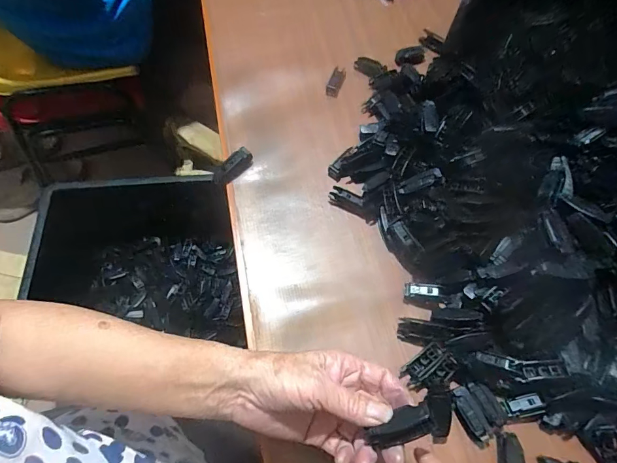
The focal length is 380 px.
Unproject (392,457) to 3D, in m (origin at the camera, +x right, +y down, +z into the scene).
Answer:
(0.058, 0.157, 0.261)

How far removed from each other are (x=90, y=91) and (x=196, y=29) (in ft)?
0.92

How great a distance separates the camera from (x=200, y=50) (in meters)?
0.86

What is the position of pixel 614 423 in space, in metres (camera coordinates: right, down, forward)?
(0.279, 0.175, 0.344)

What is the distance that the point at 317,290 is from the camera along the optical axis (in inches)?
16.33

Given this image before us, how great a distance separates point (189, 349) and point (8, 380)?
0.448 feet

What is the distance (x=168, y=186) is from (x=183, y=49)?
1.077ft

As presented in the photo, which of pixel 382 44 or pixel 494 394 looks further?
pixel 382 44

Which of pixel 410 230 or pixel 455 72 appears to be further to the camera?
pixel 455 72

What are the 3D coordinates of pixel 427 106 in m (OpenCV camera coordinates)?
(0.156, -0.163, 0.491)

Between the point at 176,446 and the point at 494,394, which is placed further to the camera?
the point at 176,446

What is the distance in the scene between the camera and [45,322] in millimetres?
305

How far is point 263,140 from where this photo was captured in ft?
1.68

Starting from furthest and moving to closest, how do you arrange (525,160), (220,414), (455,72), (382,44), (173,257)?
1. (173,257)
2. (382,44)
3. (455,72)
4. (525,160)
5. (220,414)

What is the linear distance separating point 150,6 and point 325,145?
0.55 metres

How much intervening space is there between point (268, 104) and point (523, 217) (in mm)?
356

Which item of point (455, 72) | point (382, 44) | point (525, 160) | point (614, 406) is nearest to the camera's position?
point (614, 406)

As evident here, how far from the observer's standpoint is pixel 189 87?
930 mm

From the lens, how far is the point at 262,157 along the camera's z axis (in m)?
0.49

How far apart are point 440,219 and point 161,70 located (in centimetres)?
77.2

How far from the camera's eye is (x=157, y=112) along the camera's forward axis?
94.9cm

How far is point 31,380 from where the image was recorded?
0.29 m

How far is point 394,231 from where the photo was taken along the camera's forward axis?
42.6 cm
